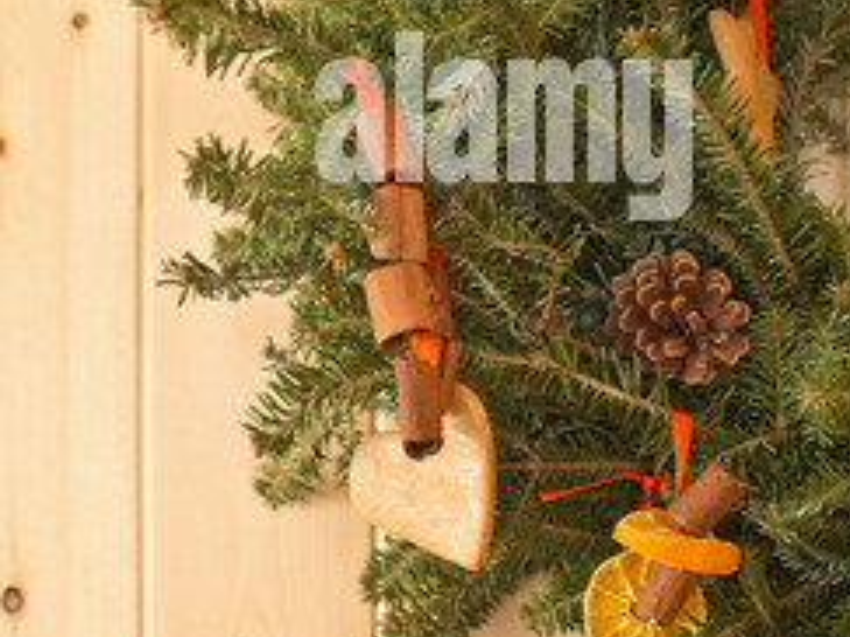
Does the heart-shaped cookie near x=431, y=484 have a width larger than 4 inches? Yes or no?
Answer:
No
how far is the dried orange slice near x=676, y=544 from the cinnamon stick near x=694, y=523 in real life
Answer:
~0.4 inches
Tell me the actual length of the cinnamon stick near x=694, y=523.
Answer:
~2.7 inches
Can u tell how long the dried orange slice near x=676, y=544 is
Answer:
~2.0 inches
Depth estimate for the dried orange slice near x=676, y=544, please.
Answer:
~31.8 inches
